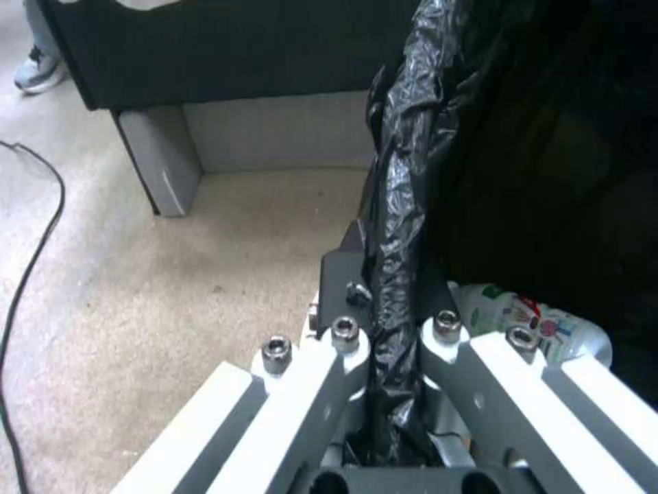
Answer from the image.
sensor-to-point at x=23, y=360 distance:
0.513 m
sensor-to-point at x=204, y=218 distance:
0.661 m
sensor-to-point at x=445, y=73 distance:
0.122 m
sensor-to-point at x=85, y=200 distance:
0.738 m
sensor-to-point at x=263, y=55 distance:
0.477 m
